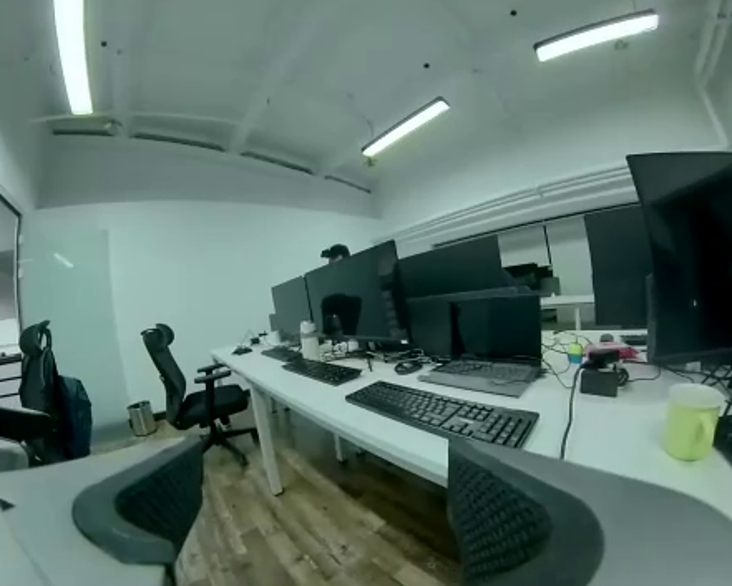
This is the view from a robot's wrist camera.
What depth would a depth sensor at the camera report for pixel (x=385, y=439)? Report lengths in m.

0.44

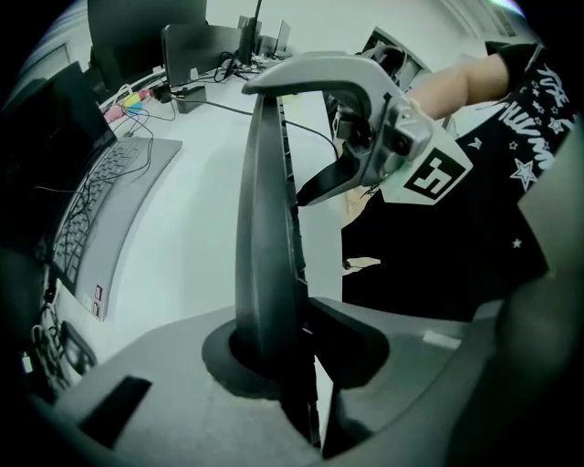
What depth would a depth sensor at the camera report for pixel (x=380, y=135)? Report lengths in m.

0.09

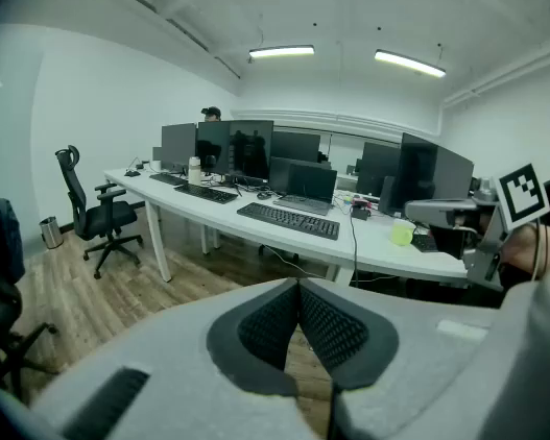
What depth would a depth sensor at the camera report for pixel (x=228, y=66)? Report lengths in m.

2.89

